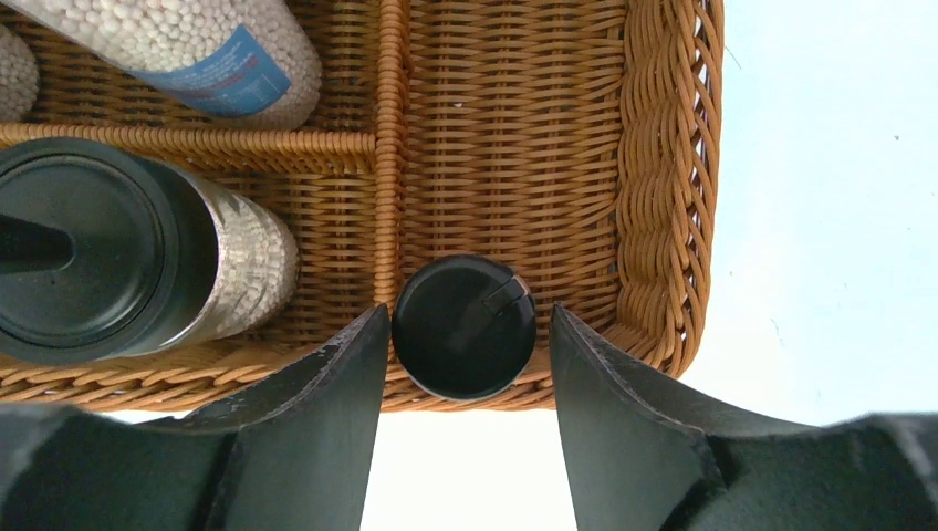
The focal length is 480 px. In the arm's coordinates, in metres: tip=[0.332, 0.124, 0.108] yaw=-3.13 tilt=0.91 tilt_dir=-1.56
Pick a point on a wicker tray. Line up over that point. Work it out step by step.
Wicker tray: pixel (552, 127)
Where the gripper would land: (467, 319)
Offset right in the image ≈ 0.041 m
Offset up in the image ≈ 0.087 m
Image right, in the arm's axes = (cos(yaw), sin(yaw)) = (cos(-3.13), sin(-3.13)) = (-1.000, -0.012)
Image up, in the arm's axes = (-sin(yaw), cos(yaw)) = (0.012, -1.000)
Move = offset right * image right + offset up * image up = 0.041 * (-1.000, -0.012) + 0.087 * (0.012, -1.000) = (-0.040, -0.087) m
Target = tip + move = (0.332, 0.124) + (-0.040, -0.087) = (0.292, 0.037) m
Length of the move = sqrt((-0.040)^2 + (-0.087)^2) = 0.096 m
Lined up before the move (within 0.02 m)? 0.096 >= 0.02, so no
